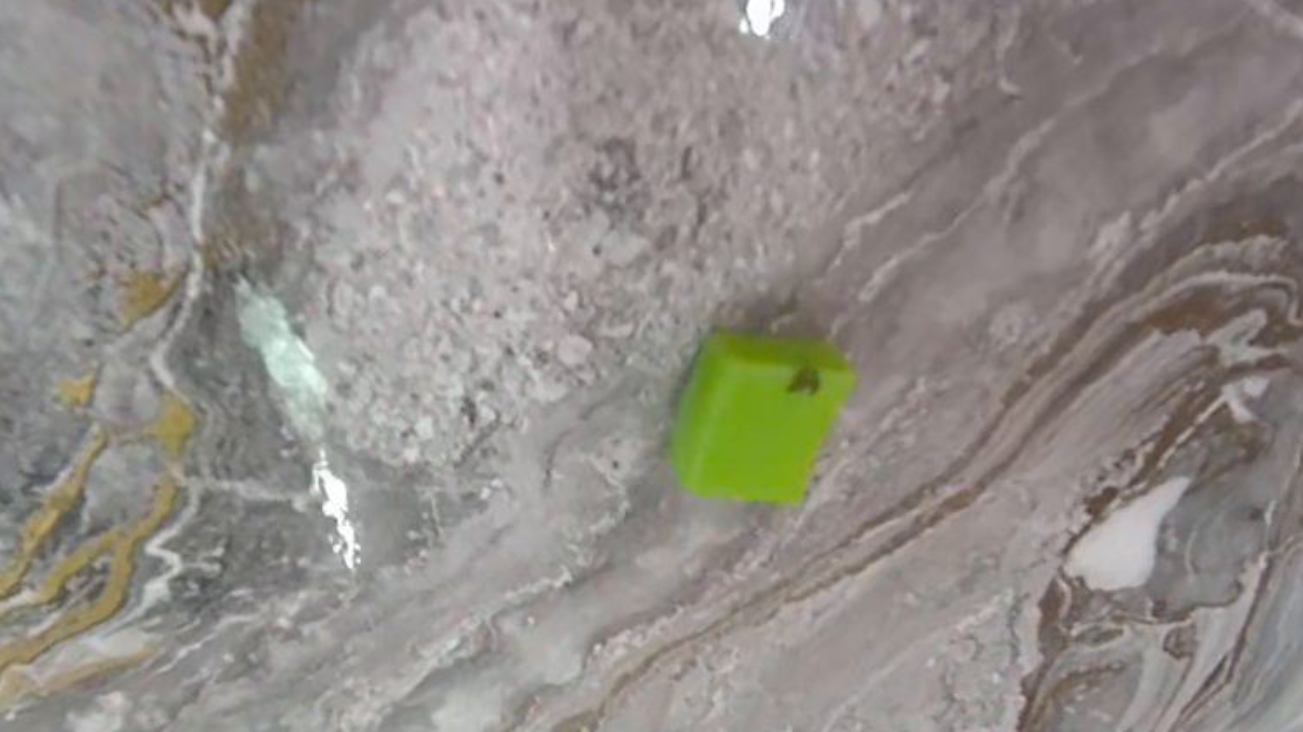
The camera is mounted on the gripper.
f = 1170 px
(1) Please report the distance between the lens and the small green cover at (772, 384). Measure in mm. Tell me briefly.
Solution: In this image, the depth of the small green cover at (772, 384) is roughly 135 millimeters.
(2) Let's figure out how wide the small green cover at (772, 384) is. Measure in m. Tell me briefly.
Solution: To grasp the small green cover at (772, 384), the gripper must open about 0.019 meters.
